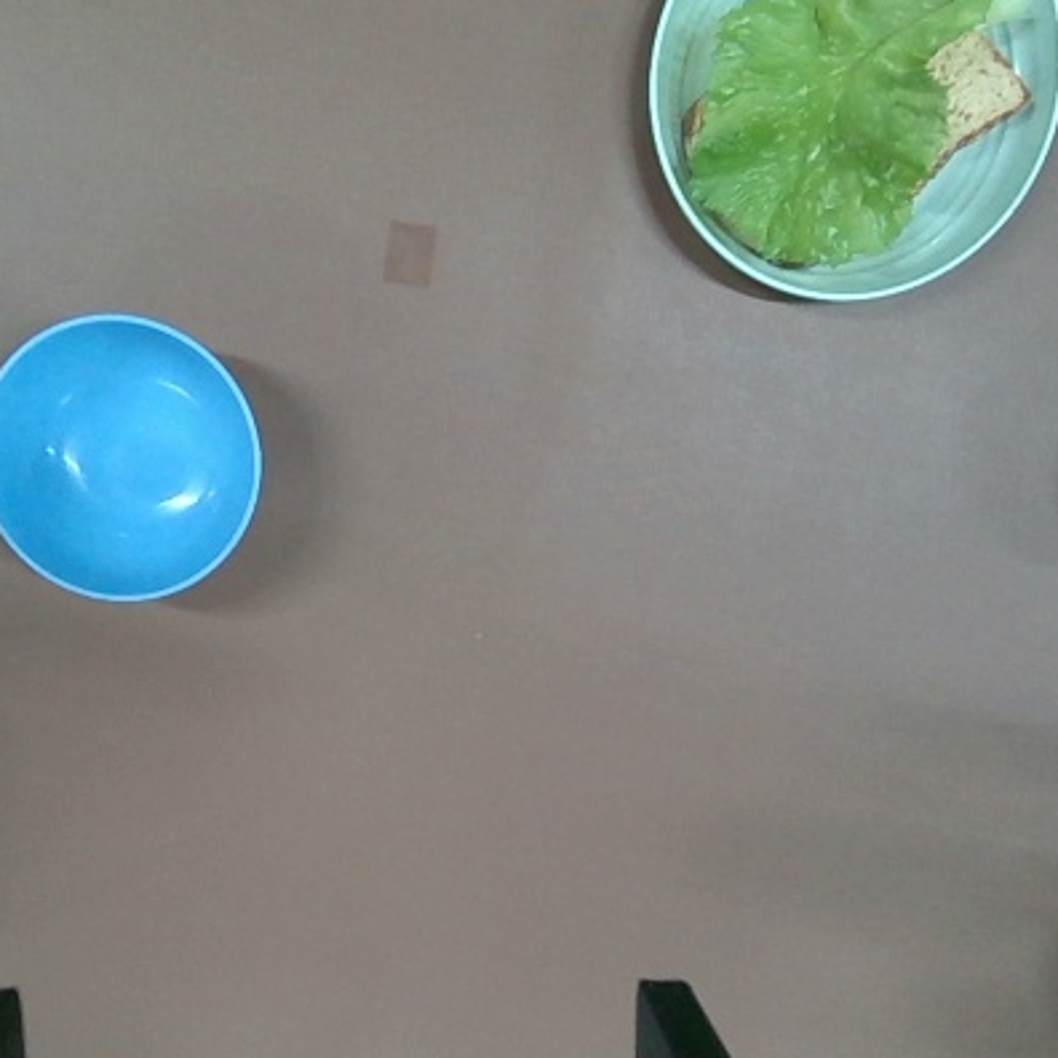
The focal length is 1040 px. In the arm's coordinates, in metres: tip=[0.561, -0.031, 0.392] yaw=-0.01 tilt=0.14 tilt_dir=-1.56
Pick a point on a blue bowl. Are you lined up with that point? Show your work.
Blue bowl: at (116, 434)
Where the gripper would land: (378, 558)
Error right in the image ≈ -0.134 m
Error up in the image ≈ 0.069 m
Image right, in the arm's axes = (cos(yaw), sin(yaw)) = (cos(-0.01), sin(-0.01)) = (1.000, -0.010)
Image up, in the arm's axes = (-sin(yaw), cos(yaw)) = (0.010, 1.000)
Move = error right × image right + error up × image up = -0.134 × (1.000, -0.010) + 0.069 × (0.010, 1.000) = (-0.133, 0.070) m
Target = tip + move = (0.561, -0.031) + (-0.133, 0.070) = (0.428, 0.039) m
Distance to move = √((-0.133)² + 0.070²) = 0.150 m
Lined up (within 0.02 m)? 0.150 ≥ 0.02, so no
